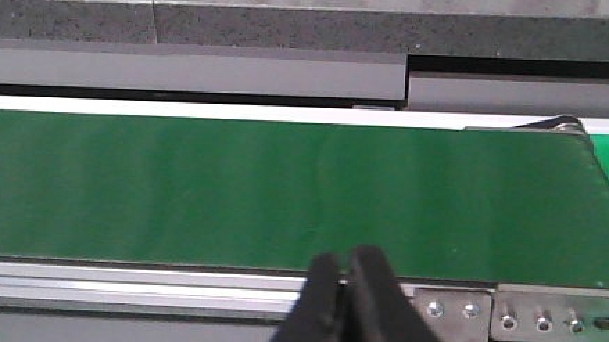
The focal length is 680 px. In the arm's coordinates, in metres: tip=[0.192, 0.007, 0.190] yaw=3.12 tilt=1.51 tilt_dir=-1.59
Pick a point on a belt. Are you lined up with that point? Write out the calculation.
Belt: pixel (249, 190)
Spot straight below the gripper: below the image
Offset right in the image ≈ -0.051 m
Offset up in the image ≈ 0.220 m
Image right, in the arm's axes = (cos(yaw), sin(yaw)) = (cos(3.12), sin(3.12)) = (-1.000, 0.022)
Image up, in the arm's axes = (-sin(yaw), cos(yaw)) = (-0.022, -1.000)
Move = offset right × image right + offset up × image up = -0.051 × (-1.000, 0.022) + 0.220 × (-0.022, -1.000) = (0.046, -0.221) m
New position = tip + move = (0.192, 0.007) + (0.046, -0.221) = (0.238, -0.214) m
Distance to move = √(0.046² + (-0.221)²) = 0.226 m
Lined up (within 0.02 m)? 0.226 ≥ 0.02, so no
